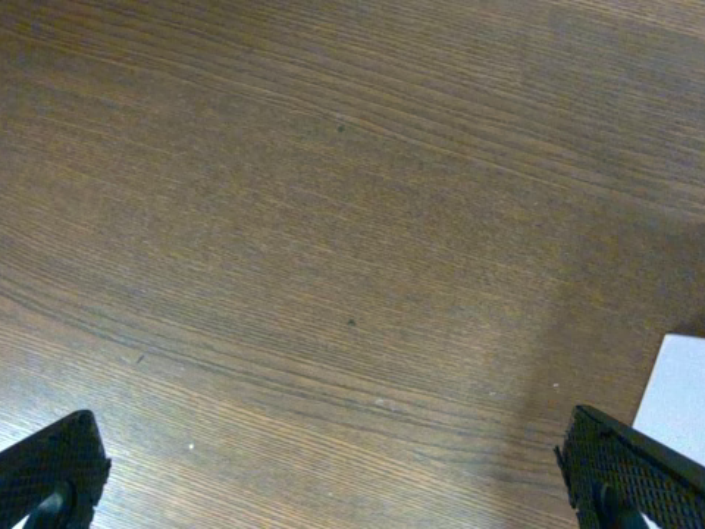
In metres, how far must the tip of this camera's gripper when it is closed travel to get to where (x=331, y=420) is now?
0.187

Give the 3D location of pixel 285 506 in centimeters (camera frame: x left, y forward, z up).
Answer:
(3.9, 27.2, -13.9)

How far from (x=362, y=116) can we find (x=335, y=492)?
219 millimetres

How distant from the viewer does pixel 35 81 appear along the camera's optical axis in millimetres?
293

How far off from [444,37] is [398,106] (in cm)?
5.0

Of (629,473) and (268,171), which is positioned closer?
(629,473)

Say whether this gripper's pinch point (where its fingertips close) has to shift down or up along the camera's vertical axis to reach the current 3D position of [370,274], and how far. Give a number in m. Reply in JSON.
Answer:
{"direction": "up", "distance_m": 0.028}

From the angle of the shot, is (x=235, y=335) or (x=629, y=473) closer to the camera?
(x=629, y=473)

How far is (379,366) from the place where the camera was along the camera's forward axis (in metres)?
0.275

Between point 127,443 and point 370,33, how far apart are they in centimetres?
28.6

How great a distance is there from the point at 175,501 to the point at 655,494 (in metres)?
0.273

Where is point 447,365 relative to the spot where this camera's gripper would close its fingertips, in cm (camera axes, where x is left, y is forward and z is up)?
(-5.8, 17.8, -2.3)

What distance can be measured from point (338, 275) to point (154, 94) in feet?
0.524

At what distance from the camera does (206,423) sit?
0.276 metres

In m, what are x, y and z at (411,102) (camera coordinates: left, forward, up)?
(-0.035, 0.284, 0.096)

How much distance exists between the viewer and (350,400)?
0.274 meters

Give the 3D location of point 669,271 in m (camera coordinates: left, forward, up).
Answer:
(-0.179, 0.273, -0.004)

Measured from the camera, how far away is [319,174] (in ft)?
0.929

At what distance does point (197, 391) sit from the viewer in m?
0.277

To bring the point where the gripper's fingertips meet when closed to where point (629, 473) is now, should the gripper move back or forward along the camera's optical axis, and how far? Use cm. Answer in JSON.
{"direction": "back", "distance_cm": 1.9}

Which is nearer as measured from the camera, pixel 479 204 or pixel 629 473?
pixel 629 473

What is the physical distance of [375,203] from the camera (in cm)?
28.1

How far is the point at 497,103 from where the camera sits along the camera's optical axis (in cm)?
28.3

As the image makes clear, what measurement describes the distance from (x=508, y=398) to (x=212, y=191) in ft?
0.691

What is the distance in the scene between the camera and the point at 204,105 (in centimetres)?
28.8
